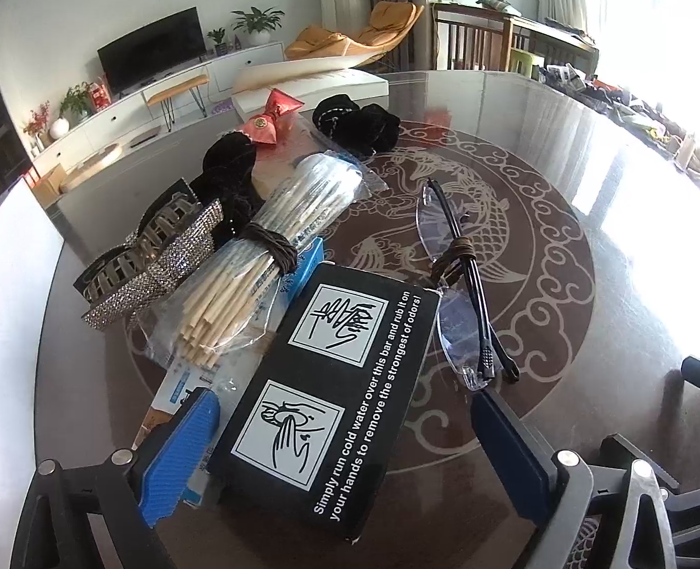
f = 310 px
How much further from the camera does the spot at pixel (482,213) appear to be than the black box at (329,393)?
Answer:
0.106 m
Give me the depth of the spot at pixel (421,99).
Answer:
0.365 m
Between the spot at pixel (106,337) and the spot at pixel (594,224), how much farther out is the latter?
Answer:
0.042 m
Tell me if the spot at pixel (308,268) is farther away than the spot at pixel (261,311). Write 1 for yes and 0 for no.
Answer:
1
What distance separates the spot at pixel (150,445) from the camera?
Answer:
0.064 m
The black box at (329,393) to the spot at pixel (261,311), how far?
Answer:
0.044 m
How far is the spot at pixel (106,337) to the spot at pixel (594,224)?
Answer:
0.374 m
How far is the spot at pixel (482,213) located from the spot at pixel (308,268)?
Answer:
0.134 m
